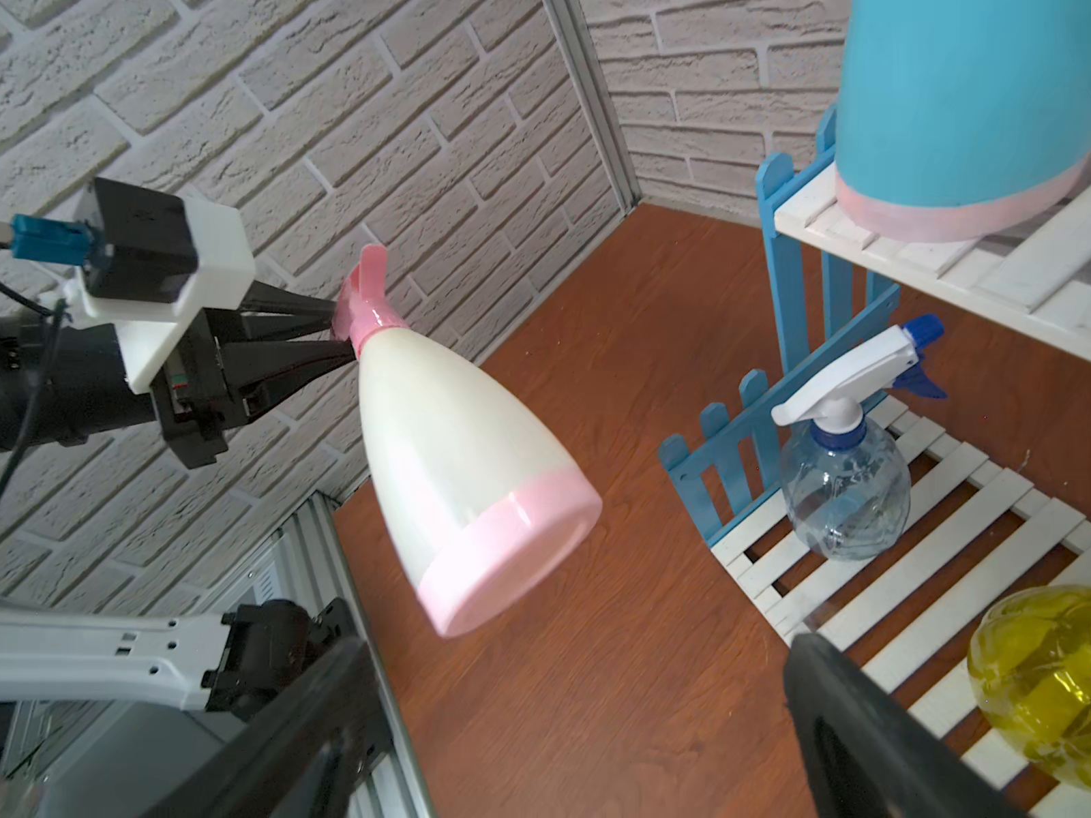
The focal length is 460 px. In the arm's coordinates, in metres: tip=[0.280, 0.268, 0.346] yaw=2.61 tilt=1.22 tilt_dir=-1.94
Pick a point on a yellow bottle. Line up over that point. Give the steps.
Yellow bottle: at (1070, 695)
Spot straight below the gripper: (774, 788)
Error right in the picture ~ 0.157 m
Error up in the picture ~ 0.025 m
Picture right, in the arm's axes = (cos(yaw), sin(yaw)) = (cos(2.61), sin(2.61)) = (-0.862, 0.507)
Picture up, in the arm's axes = (-sin(yaw), cos(yaw)) = (-0.507, -0.862)
Move = error right * picture right + error up * picture up = 0.157 * (-0.862, 0.507) + 0.025 * (-0.507, -0.862) = (-0.148, 0.058) m
Goal = tip + move = (0.280, 0.268) + (-0.148, 0.058) = (0.132, 0.326) m
Distance to move = sqrt((-0.148)**2 + 0.058**2) = 0.159 m
Already lined up (within 0.02 m)? 0.159 >= 0.02, so no
